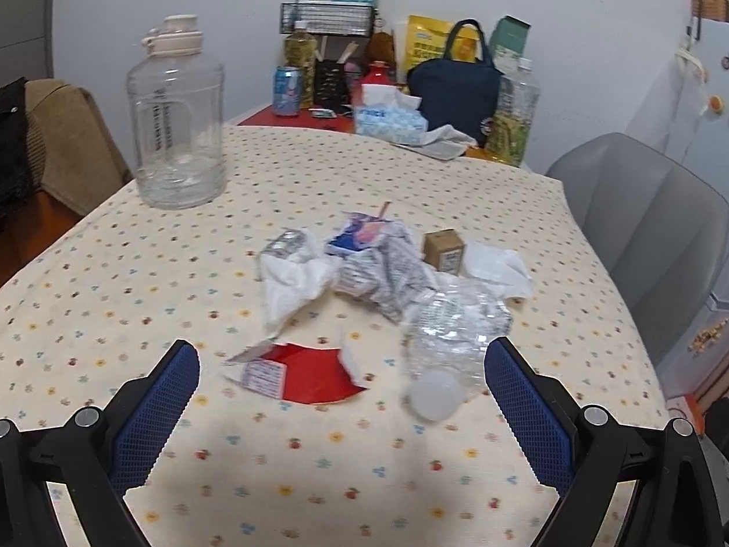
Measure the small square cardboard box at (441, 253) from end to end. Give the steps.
True size ~ 3.9 cm
Opposite edges: (438, 270), (447, 229)
Size in pixels = sqrt((447 - 438)**2 + (270 - 229)**2) = 42 px
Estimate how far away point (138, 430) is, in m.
0.067
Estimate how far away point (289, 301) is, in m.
0.254
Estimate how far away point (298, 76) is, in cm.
73.9
